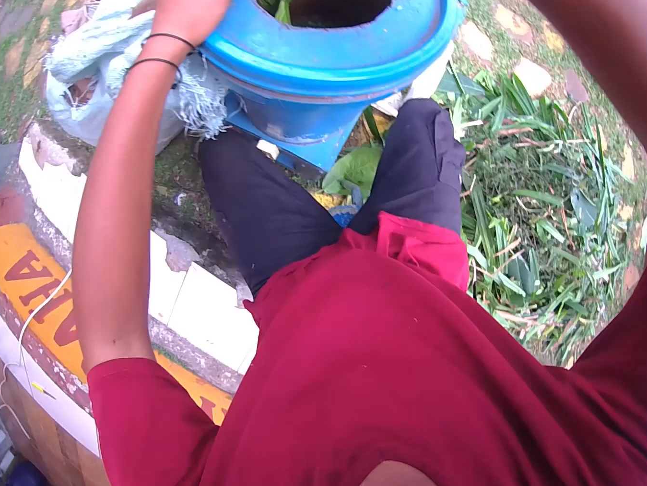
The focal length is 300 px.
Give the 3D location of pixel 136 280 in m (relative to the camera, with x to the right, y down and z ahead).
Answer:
(-0.167, 0.033, 0.223)

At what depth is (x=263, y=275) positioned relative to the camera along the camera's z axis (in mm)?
511

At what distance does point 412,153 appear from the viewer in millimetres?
527

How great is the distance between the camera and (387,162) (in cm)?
57.7

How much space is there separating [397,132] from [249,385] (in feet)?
1.740

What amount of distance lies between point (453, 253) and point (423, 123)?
0.889 ft

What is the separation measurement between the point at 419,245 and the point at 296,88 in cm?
32.4

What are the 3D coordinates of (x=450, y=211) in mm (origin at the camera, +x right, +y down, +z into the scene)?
(224, -55, 486)

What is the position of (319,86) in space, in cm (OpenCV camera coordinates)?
(-0.6, -13.9, 23.6)

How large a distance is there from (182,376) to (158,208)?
0.615 m

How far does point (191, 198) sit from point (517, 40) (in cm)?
167.5

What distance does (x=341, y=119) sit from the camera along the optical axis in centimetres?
52.3

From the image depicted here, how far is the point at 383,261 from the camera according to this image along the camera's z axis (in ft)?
1.331

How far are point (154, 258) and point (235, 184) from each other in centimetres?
58.5

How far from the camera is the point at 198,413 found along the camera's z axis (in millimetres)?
234

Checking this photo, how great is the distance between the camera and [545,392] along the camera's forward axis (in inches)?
5.57

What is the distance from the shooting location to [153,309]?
945 mm

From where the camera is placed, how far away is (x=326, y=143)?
0.624 meters
